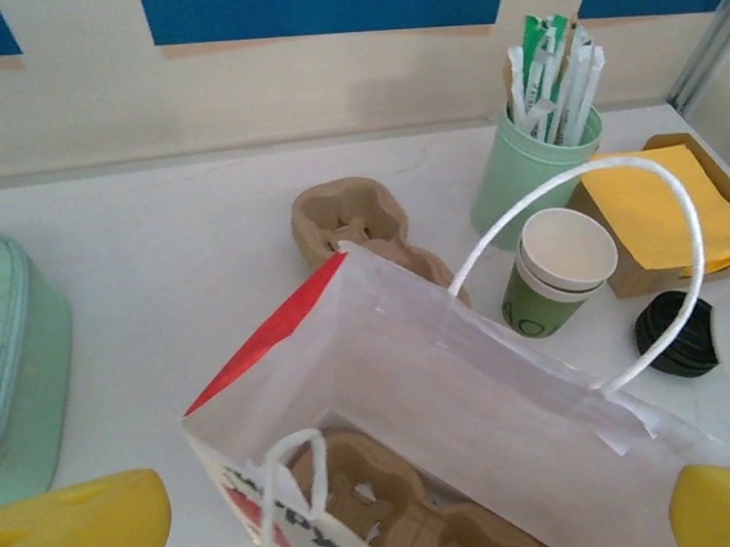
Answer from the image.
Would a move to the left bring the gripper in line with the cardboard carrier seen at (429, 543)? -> No.
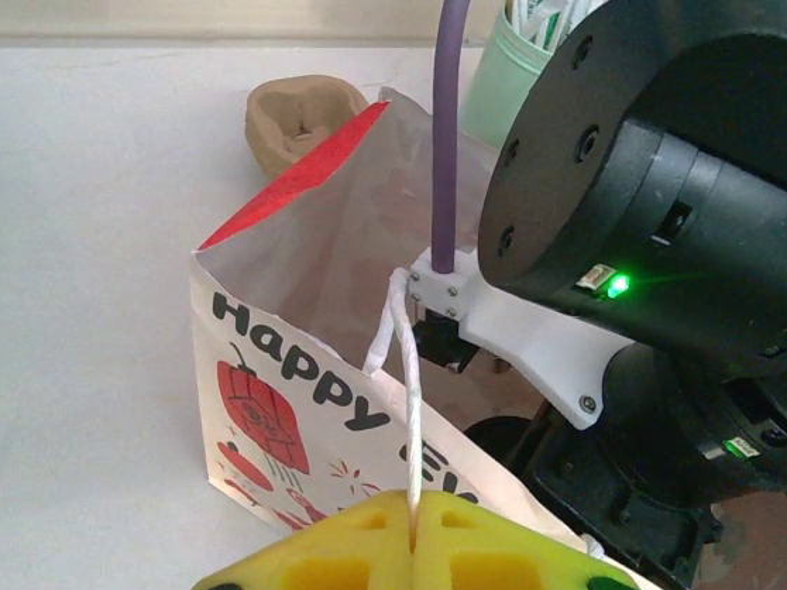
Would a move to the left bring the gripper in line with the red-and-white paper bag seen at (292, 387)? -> Yes.
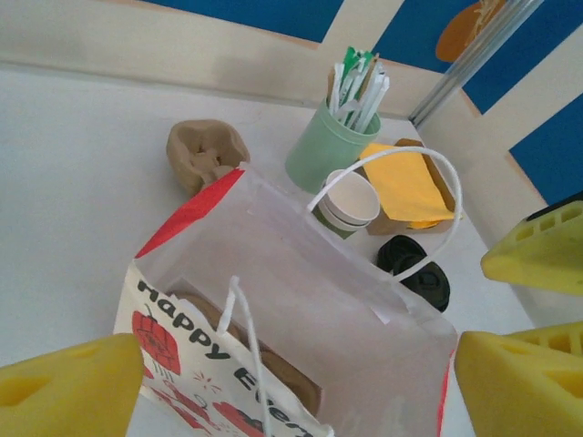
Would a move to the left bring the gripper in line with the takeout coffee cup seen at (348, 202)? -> No.
